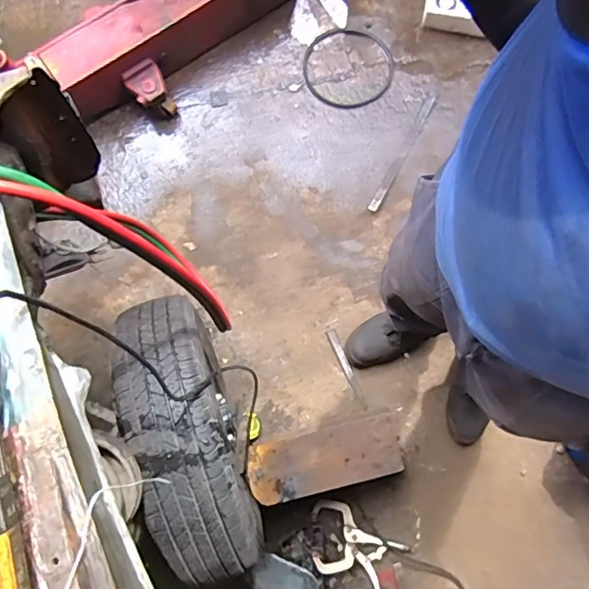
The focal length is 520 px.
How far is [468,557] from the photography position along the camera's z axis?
131.7 centimetres

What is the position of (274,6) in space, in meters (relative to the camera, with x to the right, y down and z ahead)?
(-0.063, -0.940, 1.692)

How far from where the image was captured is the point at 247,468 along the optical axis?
3.648 feet

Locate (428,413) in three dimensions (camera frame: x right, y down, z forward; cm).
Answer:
(35.5, 31.3, 138.0)

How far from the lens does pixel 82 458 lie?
53.5 cm

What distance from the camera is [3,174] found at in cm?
52.2

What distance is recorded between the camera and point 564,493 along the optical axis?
1350 mm

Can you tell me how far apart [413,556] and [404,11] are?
164.4 cm

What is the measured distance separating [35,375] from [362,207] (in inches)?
46.41

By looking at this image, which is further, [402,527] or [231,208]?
[231,208]

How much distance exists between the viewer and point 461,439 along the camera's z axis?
1.314 meters

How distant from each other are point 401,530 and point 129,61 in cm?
146.7

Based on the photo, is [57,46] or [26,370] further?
[57,46]

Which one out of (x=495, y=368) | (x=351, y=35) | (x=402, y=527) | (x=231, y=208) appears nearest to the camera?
(x=495, y=368)

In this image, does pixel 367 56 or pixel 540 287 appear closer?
pixel 540 287

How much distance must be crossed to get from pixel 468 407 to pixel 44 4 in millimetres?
1797

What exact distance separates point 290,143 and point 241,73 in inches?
11.65

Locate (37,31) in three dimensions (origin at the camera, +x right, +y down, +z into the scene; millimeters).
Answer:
(-835, -860, 1721)

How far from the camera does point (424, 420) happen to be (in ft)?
4.508

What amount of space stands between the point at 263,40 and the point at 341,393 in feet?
3.772

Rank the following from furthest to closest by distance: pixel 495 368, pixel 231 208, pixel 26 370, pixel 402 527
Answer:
1. pixel 231 208
2. pixel 402 527
3. pixel 495 368
4. pixel 26 370

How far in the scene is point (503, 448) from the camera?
135.0 centimetres

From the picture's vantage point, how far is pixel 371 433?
113.5 cm
